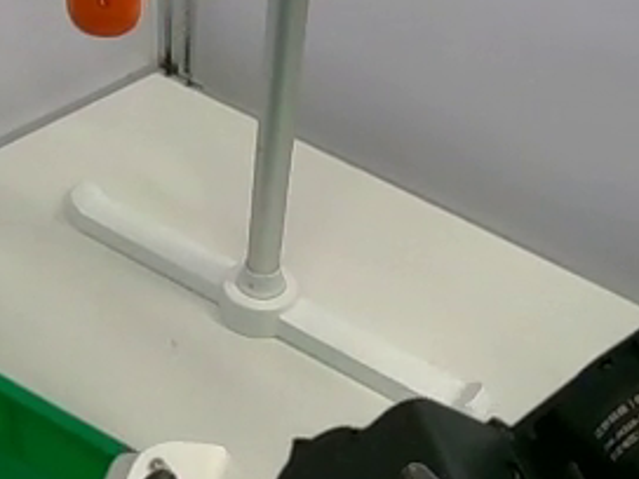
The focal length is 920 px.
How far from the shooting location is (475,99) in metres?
0.839

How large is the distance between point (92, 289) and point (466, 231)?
0.324 m

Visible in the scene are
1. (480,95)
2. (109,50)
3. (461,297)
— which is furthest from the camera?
(109,50)

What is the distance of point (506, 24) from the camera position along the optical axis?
0.794 m

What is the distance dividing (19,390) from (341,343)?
0.228 m

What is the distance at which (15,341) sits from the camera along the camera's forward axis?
0.641 metres

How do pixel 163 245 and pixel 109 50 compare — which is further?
pixel 109 50

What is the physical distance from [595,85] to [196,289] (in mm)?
361

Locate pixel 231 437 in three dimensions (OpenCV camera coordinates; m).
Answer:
(-0.058, 0.131, 0.594)

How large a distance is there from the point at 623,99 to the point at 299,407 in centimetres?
36.8

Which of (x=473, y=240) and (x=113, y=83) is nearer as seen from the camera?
(x=473, y=240)

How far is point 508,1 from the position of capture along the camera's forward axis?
2.574 feet

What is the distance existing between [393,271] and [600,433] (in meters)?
0.476

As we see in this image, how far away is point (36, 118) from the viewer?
2.894ft

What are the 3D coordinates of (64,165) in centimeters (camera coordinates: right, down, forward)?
(-22.5, -6.4, 82.2)

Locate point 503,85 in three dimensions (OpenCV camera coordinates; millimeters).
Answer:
(157, -128, 818)

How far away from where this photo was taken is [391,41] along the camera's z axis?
863mm

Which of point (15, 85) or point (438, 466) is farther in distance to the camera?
point (15, 85)

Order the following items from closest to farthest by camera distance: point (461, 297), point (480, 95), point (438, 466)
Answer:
point (438, 466) → point (461, 297) → point (480, 95)

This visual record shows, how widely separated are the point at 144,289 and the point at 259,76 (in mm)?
347

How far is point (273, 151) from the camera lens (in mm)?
595

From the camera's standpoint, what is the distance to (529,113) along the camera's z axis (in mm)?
817

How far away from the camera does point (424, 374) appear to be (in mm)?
635
